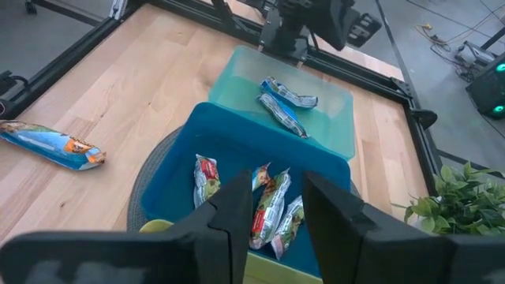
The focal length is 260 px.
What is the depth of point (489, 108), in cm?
276.3
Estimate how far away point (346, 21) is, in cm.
41.9
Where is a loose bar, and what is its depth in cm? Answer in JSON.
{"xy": [52, 143], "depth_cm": 32.1}
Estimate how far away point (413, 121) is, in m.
0.64
